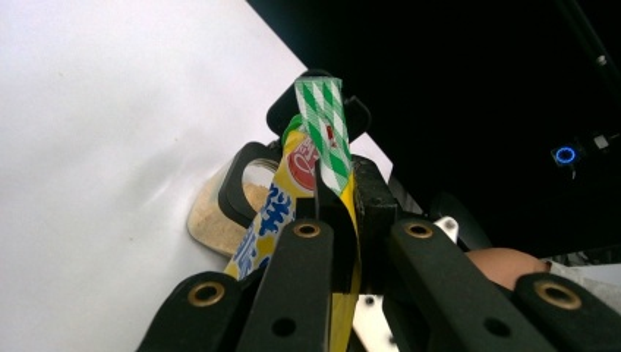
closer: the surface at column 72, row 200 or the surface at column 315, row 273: surface at column 315, row 273
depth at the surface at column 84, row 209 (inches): 9.6
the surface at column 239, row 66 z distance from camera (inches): 16.7
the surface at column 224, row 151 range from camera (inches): 13.9
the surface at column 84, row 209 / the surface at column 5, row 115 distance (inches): 3.5
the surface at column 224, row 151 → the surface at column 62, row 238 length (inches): 6.6
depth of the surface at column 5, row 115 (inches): 9.3
